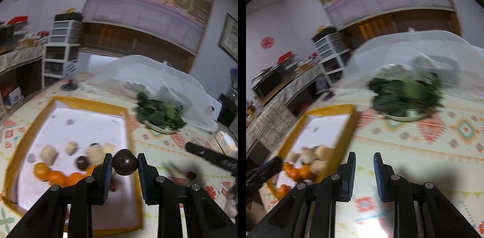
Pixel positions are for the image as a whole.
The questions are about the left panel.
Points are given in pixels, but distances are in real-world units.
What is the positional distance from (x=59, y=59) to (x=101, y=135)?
1.320 metres

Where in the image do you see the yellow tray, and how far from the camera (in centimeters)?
(88,102), 34.0 centimeters

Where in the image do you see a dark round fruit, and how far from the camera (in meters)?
(125, 167), 0.107 meters

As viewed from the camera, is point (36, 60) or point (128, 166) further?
point (36, 60)

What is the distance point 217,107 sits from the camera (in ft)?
2.857

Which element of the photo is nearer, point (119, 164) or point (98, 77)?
point (119, 164)

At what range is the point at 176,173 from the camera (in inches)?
9.75

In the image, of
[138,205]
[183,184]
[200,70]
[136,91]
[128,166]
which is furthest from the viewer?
[200,70]

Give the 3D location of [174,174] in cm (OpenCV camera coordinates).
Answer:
(13.7, 13.7, 24.5)

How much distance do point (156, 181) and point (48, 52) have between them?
5.347 feet

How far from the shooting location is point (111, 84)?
50.9 cm

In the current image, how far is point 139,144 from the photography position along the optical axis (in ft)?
1.003

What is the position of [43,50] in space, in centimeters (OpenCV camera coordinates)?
(-95.3, -86.8, 106.0)

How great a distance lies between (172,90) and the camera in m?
0.554

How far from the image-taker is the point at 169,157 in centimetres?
28.8

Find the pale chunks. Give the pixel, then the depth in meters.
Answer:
(48, 154), 0.180 meters

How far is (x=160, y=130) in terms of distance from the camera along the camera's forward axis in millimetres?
359

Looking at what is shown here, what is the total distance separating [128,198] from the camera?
0.177 m

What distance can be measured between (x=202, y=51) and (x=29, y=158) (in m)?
1.764

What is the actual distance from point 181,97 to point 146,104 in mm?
273

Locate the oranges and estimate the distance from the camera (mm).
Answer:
(55, 174), 153 mm
